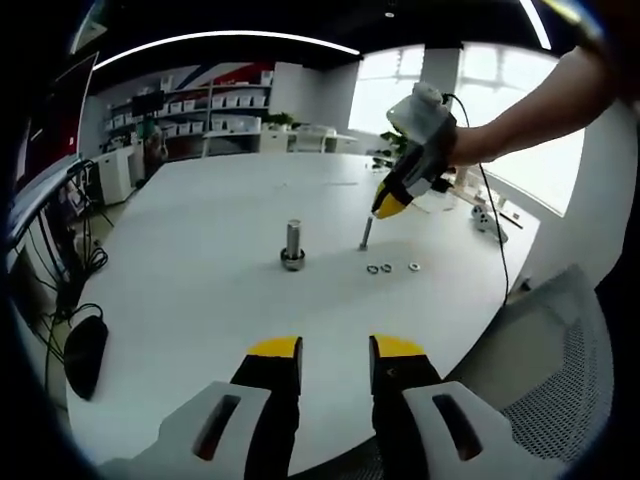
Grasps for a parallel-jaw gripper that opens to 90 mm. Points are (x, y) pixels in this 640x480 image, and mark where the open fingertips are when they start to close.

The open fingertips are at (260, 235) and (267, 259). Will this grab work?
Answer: No

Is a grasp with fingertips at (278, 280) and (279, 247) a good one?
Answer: No

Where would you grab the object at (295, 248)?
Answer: [[273, 247], [312, 240]]

